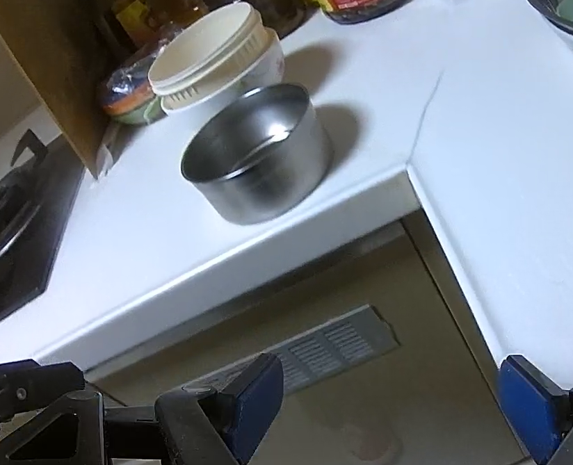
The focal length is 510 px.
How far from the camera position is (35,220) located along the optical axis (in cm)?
65.1

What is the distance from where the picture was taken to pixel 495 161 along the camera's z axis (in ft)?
1.035

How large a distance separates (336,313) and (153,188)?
22.2cm

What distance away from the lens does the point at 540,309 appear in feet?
0.775

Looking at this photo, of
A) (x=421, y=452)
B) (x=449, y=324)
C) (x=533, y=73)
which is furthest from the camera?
(x=421, y=452)

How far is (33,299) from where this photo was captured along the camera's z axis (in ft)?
1.722

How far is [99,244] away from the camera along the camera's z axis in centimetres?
51.7

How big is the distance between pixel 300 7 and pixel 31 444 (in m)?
0.639

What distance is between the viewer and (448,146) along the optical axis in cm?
34.6

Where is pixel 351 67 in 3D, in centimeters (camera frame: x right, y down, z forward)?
(5.9, -15.9, 48.8)

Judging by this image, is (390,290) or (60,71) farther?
(60,71)

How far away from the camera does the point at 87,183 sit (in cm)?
63.8

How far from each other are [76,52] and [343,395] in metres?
0.562

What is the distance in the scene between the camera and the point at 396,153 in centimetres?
36.7

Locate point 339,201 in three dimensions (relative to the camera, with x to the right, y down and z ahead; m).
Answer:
(0.037, -0.022, 0.369)

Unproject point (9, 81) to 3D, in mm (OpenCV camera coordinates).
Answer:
(-573, -300, 936)

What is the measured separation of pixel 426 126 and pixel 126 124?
46.9 centimetres

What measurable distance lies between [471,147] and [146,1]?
1.834 ft

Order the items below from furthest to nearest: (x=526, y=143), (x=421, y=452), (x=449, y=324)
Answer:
1. (x=421, y=452)
2. (x=449, y=324)
3. (x=526, y=143)

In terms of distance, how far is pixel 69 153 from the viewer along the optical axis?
2.444ft

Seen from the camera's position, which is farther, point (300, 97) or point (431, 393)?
point (431, 393)

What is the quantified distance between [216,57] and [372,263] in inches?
8.43

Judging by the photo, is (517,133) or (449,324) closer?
(517,133)
